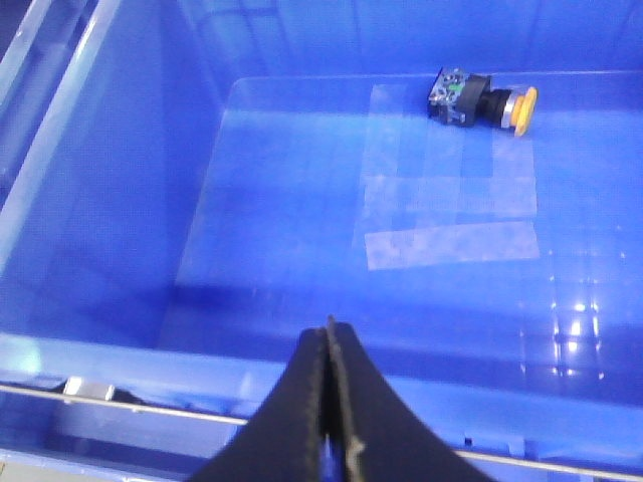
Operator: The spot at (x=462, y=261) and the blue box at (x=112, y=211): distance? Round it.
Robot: 0.25 metres
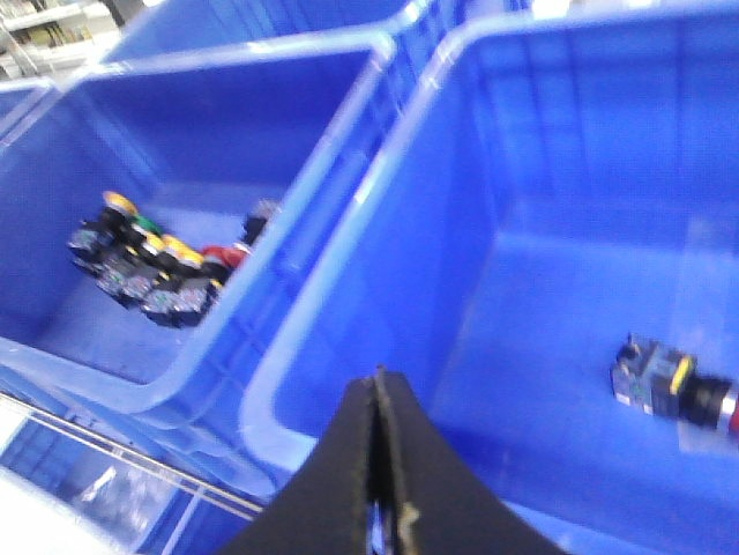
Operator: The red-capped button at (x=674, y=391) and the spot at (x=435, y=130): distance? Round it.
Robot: 0.21 metres
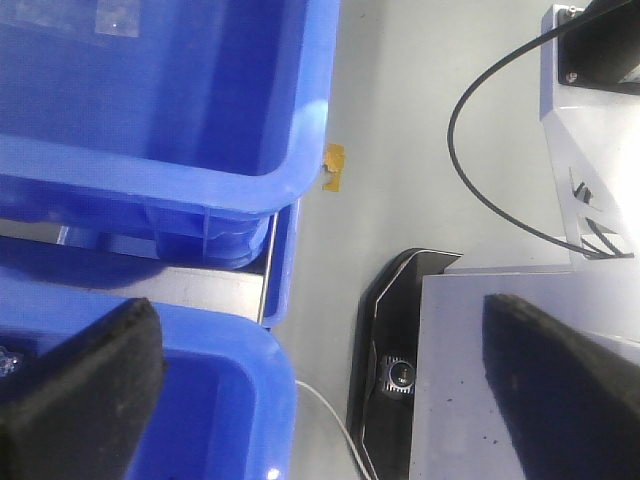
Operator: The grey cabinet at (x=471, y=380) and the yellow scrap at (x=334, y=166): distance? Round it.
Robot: 0.62 metres
